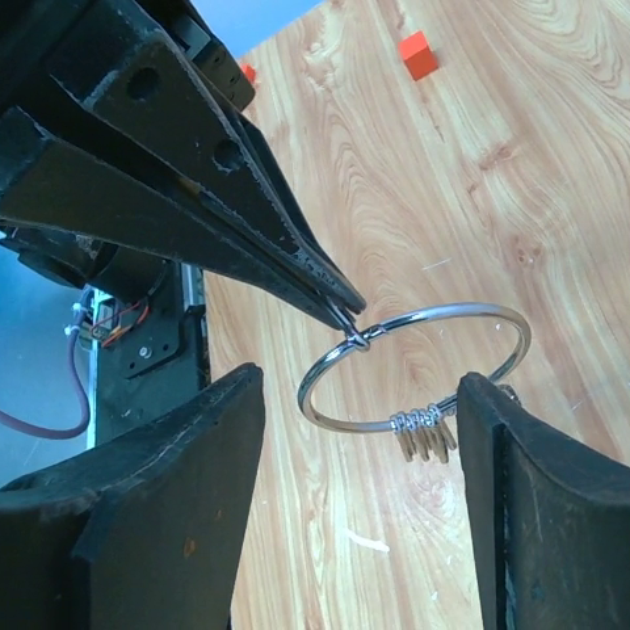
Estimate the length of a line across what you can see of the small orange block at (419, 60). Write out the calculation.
True span ≈ 3.5 cm
Endpoints: (408, 37), (427, 74)
Apparent span = √((427 − 408)² + (74 − 37)²) = 42 px
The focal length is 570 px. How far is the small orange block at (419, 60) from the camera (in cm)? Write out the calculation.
Distance = focal length × true span ÷ apparent span = 570 × 3.5 ÷ 42 = 47.5 cm
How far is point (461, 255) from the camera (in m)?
0.408
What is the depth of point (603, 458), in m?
0.086
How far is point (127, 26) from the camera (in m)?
0.106
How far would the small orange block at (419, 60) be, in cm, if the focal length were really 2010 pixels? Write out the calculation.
Distance = focal length × true span ÷ apparent span = 2010 × 3.5 ÷ 42 = 167.5 cm
